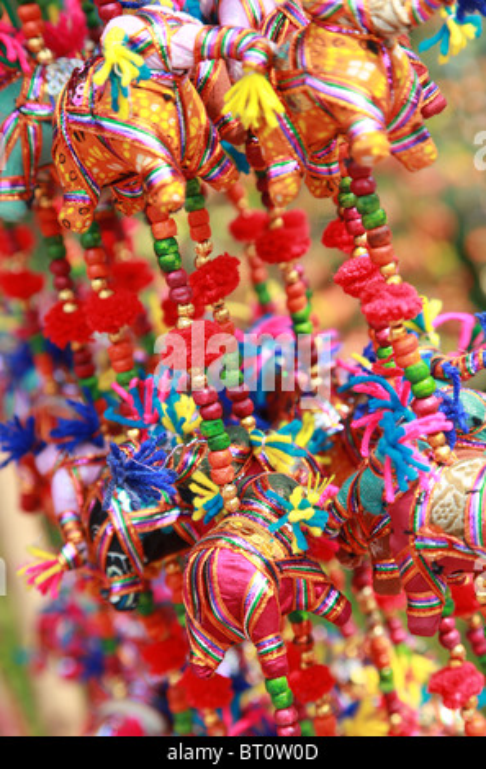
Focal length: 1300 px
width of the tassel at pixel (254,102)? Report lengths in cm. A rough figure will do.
3 cm
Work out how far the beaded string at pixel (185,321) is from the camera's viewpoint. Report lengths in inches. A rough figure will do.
26 in
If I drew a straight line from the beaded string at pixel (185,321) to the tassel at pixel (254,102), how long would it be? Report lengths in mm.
119 mm
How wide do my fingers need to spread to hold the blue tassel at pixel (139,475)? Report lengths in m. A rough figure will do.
0.04 m
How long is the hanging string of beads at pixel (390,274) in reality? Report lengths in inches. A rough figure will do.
6 in
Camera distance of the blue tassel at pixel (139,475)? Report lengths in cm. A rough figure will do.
69 cm
